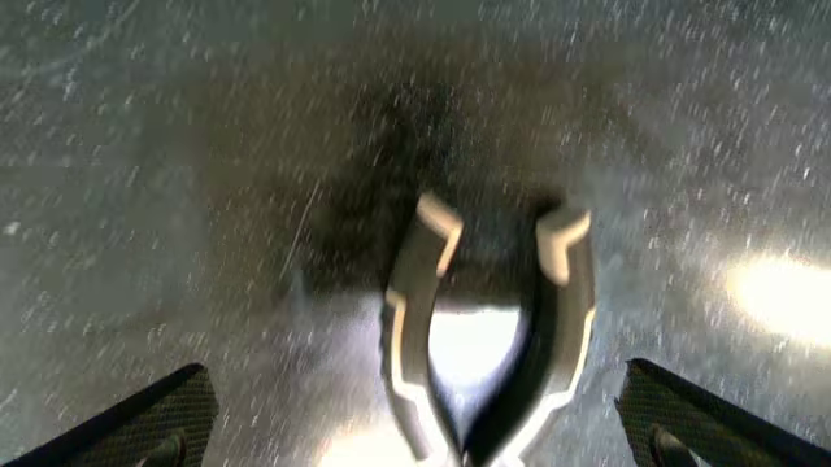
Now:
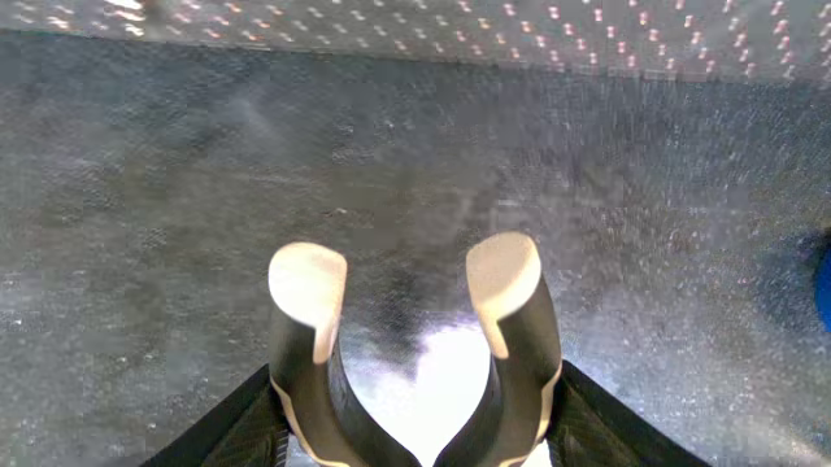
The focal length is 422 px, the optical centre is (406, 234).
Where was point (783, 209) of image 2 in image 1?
out of view
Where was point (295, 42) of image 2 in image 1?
out of view
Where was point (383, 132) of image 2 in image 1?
[69, 0]
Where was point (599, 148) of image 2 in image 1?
[663, 27]
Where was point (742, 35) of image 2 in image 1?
out of view
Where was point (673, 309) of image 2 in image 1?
[751, 385]
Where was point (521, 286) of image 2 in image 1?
moved
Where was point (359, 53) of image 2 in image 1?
out of view
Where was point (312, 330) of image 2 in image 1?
moved
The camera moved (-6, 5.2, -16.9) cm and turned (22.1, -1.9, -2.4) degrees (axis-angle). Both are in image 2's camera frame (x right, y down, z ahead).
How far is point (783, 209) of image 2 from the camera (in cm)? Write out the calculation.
Match in image 1: out of view, so can't triangulate
Estimated depth ≈ 28.0 cm
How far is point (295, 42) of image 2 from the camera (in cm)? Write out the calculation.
Match in image 1: out of view, so can't triangulate
Estimated depth ≈ 28.9 cm
